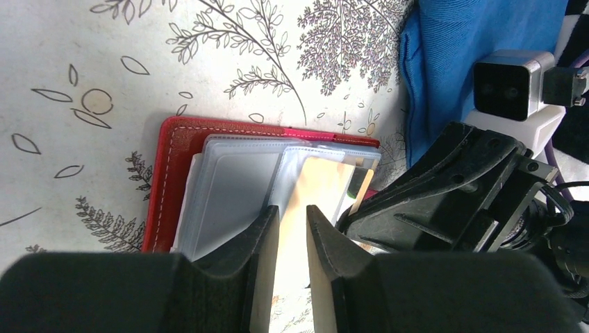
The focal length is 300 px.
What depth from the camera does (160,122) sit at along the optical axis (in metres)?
0.096

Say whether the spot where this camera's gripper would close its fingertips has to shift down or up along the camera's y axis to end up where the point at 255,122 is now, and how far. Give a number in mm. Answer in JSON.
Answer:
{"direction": "up", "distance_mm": 39}

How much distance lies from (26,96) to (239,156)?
0.063 metres

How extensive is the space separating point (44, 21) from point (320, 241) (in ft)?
0.295

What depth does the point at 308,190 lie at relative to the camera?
15.8cm

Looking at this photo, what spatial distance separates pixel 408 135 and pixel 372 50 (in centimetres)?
10.3

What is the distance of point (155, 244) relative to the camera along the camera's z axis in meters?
0.109

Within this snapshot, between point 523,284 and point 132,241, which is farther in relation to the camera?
point 132,241

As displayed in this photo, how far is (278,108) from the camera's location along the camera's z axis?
0.132 metres

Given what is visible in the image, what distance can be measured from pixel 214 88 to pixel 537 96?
213 millimetres

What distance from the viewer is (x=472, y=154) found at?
19.5 cm

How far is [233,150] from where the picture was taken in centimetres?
11.1

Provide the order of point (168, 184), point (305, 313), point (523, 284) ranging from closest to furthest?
point (523, 284) < point (168, 184) < point (305, 313)

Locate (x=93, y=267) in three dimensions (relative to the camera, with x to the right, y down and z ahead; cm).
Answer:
(-2.2, 1.1, 3.3)

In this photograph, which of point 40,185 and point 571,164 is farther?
point 571,164

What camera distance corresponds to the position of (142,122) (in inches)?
3.62

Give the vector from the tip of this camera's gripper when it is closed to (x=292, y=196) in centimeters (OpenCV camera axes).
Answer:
(0.1, -0.5, 0.3)

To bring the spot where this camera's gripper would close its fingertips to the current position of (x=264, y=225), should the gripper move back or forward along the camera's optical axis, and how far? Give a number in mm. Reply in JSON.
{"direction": "back", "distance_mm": 36}

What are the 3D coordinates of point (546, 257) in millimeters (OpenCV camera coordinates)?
(200, 70, 235)

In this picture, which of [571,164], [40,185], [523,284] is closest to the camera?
[523,284]

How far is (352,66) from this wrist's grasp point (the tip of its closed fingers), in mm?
81

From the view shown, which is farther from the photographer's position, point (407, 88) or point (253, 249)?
point (407, 88)

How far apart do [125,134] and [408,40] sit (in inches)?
6.28

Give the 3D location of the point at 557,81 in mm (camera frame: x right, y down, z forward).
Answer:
(167, -56, 188)

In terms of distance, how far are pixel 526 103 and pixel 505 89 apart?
0.016m

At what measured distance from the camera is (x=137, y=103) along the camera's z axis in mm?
89

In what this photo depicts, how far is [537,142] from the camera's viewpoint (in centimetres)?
20.3
